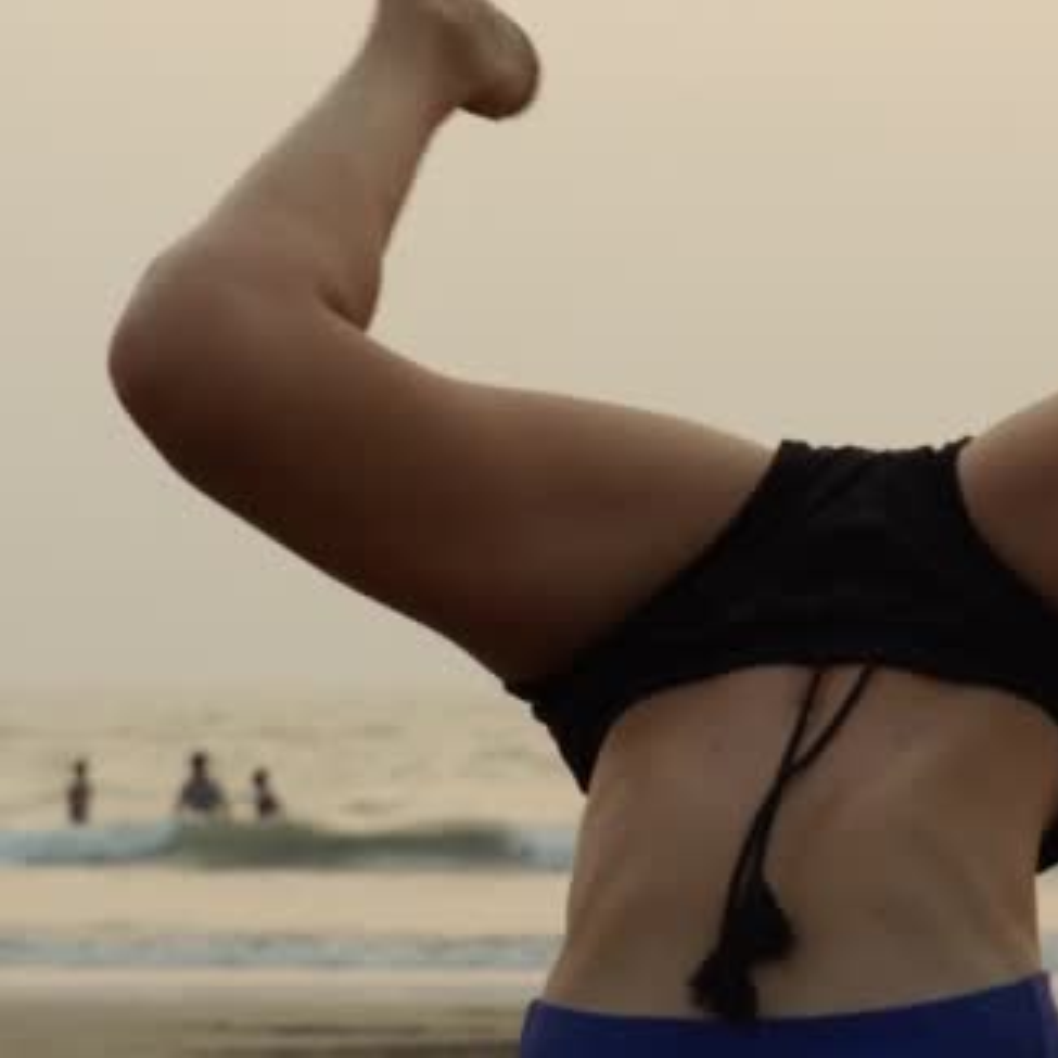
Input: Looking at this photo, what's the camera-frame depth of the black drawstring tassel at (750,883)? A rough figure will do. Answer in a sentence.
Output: Judging by eye, the black drawstring tassel at (750,883) is 3.2 m from the camera.
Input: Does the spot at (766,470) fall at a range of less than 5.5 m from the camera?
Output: Yes.
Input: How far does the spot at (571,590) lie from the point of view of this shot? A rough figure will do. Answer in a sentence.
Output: The camera sees the spot at (571,590) at a depth of 3.4 m.
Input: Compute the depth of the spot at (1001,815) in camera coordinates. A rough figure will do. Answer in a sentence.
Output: From the viewpoint of this photo, the spot at (1001,815) is 3.3 m away.
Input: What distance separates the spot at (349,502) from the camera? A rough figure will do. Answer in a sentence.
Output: Looking through the camera, the spot at (349,502) is about 3.3 m away.
